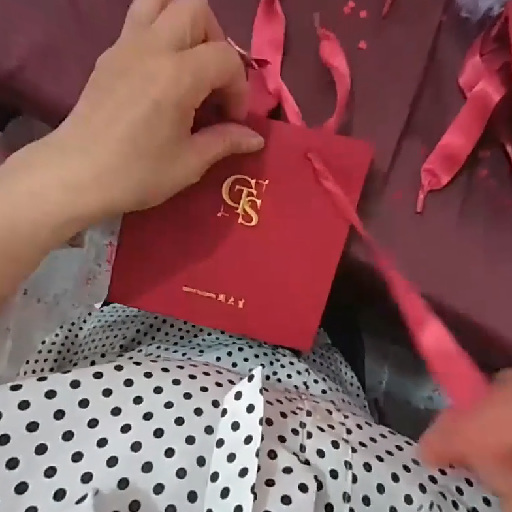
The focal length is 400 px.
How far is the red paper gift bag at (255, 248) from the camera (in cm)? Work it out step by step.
Opposite edges: (125, 216), (335, 272)
Real size ≈ 13.6 cm
Size in pixels = sqrt((335 - 125)^2 + (272 - 216)^2) = 217 px
Distance from the camera = focal length * real size / size in pixels = 400 * 13.6 / 217 = 25.1 cm
